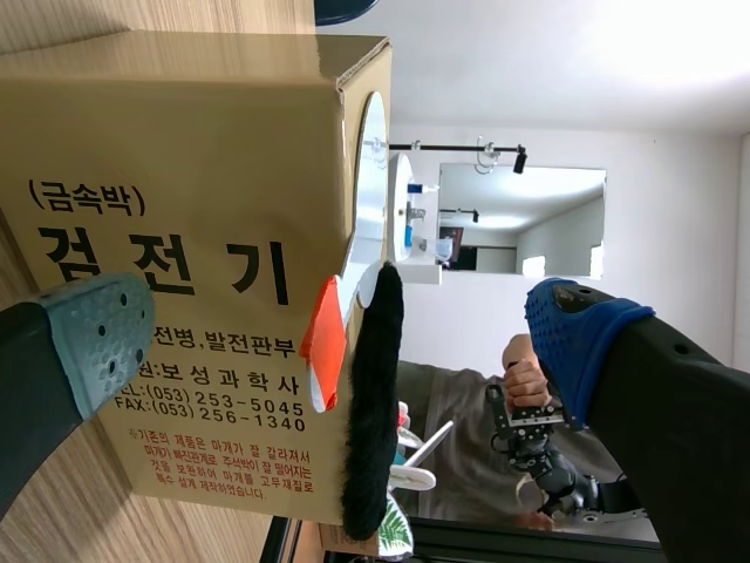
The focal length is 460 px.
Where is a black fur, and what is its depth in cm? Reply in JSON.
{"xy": [373, 411], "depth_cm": 15.0}
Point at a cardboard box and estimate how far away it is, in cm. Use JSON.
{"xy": [183, 161], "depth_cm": 11.2}
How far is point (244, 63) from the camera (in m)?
0.117
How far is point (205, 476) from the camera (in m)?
0.185
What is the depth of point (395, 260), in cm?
225.7
